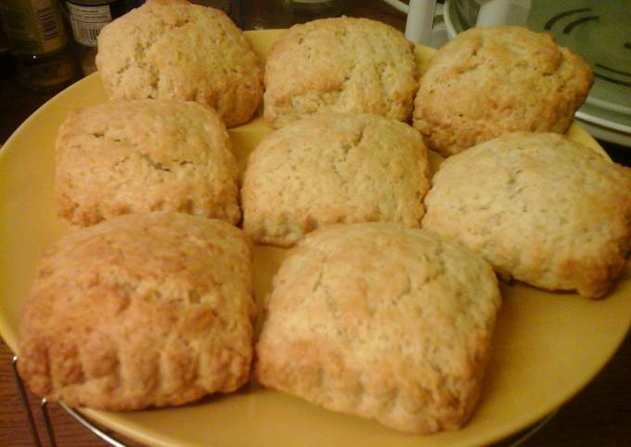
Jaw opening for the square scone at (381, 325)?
~7.5 centimeters.
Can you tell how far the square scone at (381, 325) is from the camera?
~30.3 centimeters.
